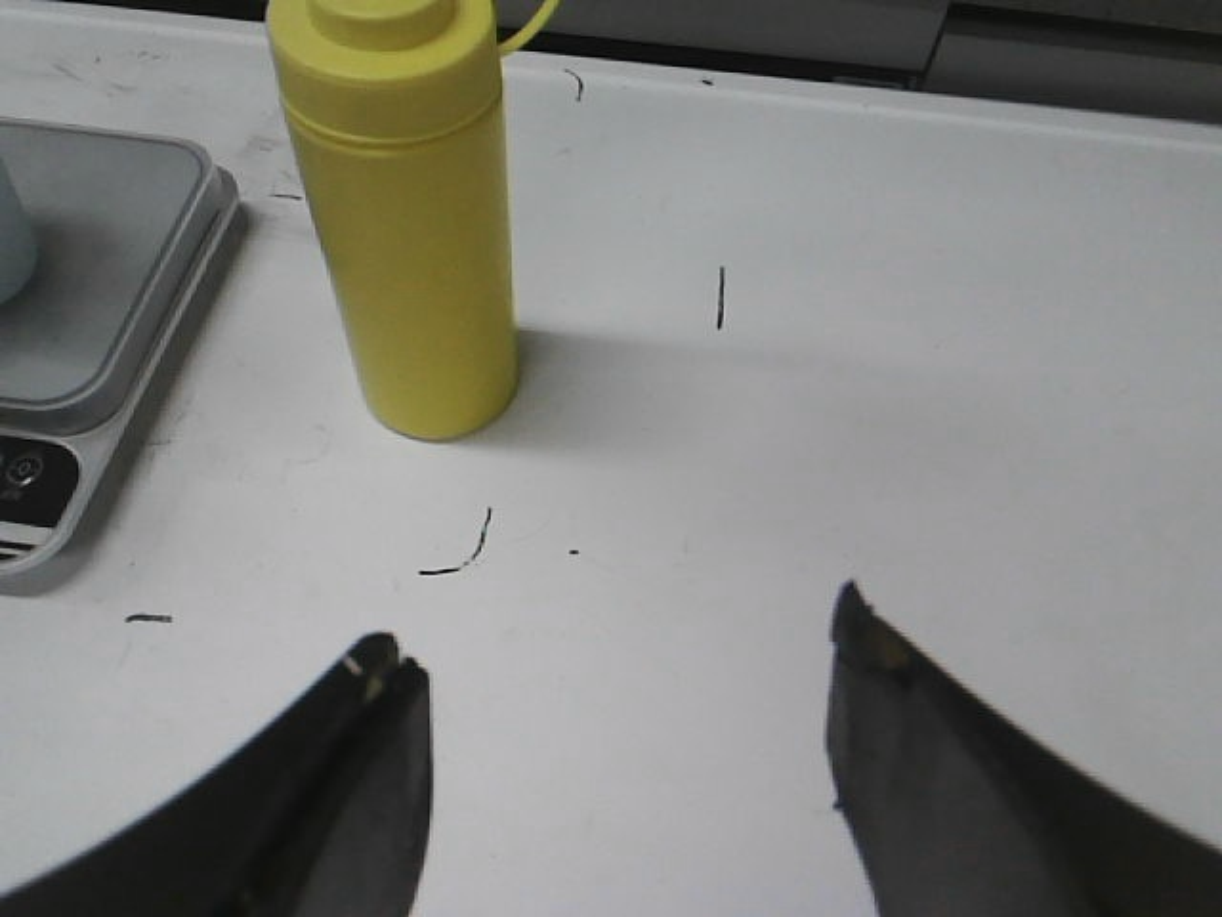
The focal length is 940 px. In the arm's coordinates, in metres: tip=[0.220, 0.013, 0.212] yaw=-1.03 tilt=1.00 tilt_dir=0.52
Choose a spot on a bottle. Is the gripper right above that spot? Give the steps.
Bottle: at (388, 81)
Where the gripper would land: below the picture
Gap right in the picture: about -0.056 m
Gap up in the picture: about 0.176 m
Picture right, in the arm's axes = (cos(yaw), sin(yaw)) = (cos(-1.03), sin(-1.03)) = (0.515, -0.857)
Picture up, in the arm's axes = (-sin(yaw), cos(yaw)) = (0.857, 0.515)
Move = gap right * picture right + gap up * picture up = -0.056 * (0.515, -0.857) + 0.176 * (0.857, 0.515) = (0.122, 0.139) m
Goal = tip + move = (0.220, 0.013) + (0.122, 0.139) = (0.342, 0.152) m
Distance to move = sqrt(0.122^2 + 0.139^2) = 0.185 m
Lined up (within 0.02 m)? 0.185 >= 0.02, so no
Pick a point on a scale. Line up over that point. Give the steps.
Scale: at (134, 214)
Where the gripper would land: below the picture
Gap right in the picture: about -0.189 m
Gap up in the picture: about 0.260 m
Picture right, in the arm's axes = (cos(yaw), sin(yaw)) = (cos(-1.03), sin(-1.03)) = (0.515, -0.857)
Picture up, in the arm's axes = (-sin(yaw), cos(yaw)) = (0.857, 0.515)
Move = gap right * picture right + gap up * picture up = -0.189 * (0.515, -0.857) + 0.260 * (0.857, 0.515) = (0.125, 0.296) m
Goal = tip + move = (0.220, 0.013) + (0.125, 0.296) = (0.345, 0.309) m
Distance to move = sqrt(0.125^2 + 0.296^2) = 0.321 m
Already lined up (within 0.02 m)? 0.321 >= 0.02, so no
